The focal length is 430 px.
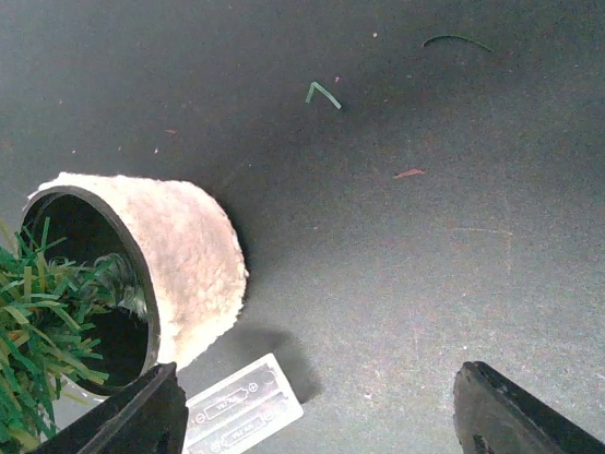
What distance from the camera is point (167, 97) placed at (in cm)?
22.8

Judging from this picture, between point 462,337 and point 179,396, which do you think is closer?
point 179,396

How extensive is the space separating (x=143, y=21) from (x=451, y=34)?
16.1 centimetres

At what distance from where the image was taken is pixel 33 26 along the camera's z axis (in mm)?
277

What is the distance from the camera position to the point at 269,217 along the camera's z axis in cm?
20.7

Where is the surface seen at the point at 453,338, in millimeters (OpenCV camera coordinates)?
(61, 45, 171)

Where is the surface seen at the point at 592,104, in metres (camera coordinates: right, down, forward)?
(0.092, -0.039, 0.134)

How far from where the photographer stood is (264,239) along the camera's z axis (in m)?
0.211

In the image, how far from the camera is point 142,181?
0.196 meters

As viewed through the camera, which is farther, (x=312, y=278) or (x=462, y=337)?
(x=312, y=278)

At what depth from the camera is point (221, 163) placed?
8.52 inches

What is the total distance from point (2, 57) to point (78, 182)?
200mm

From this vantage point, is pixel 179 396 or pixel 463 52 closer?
pixel 179 396

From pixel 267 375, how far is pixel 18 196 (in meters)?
0.250

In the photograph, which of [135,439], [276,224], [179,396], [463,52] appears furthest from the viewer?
[276,224]

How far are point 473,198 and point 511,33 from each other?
0.057 metres

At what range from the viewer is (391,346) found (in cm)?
18.6

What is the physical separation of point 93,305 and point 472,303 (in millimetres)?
152

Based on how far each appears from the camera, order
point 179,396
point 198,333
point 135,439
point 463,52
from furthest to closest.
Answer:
point 198,333 > point 463,52 > point 179,396 > point 135,439

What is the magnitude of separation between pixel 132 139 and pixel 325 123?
4.93 inches

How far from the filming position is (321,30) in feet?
0.580

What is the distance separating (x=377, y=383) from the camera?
0.192 m

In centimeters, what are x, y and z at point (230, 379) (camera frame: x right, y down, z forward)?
(-3.5, 7.5, 20.9)
